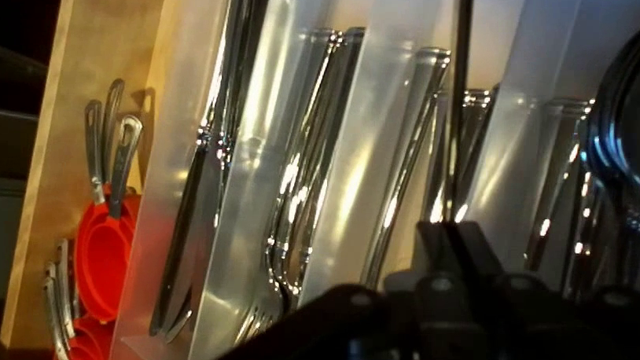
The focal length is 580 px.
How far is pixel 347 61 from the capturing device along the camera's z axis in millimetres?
315

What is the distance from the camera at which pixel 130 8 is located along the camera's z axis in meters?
0.460

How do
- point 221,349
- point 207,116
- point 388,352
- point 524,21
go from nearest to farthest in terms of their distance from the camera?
point 388,352, point 524,21, point 221,349, point 207,116

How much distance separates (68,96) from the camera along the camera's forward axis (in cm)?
44.2

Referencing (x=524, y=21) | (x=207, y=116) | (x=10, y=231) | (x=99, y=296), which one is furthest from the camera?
(x=10, y=231)

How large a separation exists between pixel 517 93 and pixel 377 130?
7.3 cm

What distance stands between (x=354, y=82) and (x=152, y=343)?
0.725 feet

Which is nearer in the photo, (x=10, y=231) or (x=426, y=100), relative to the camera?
(x=426, y=100)

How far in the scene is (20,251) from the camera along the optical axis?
0.451 m

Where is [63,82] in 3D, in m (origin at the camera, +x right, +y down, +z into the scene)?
(-0.189, -0.072, 0.437)

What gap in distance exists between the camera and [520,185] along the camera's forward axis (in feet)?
0.769

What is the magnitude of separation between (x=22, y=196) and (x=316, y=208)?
34.0 cm

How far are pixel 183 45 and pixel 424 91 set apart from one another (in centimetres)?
17.4

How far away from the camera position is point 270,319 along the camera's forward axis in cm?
32.3

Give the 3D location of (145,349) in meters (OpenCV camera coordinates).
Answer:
(-0.111, 0.108, 0.367)

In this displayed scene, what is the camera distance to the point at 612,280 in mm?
199

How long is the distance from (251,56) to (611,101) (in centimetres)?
21.1

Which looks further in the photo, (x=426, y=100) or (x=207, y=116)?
(x=207, y=116)

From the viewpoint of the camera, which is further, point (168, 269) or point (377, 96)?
point (168, 269)

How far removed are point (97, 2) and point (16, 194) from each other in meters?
0.194

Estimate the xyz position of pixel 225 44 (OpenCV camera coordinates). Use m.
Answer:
(-0.059, -0.085, 0.370)

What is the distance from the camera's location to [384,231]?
282mm

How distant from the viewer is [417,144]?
0.922 ft
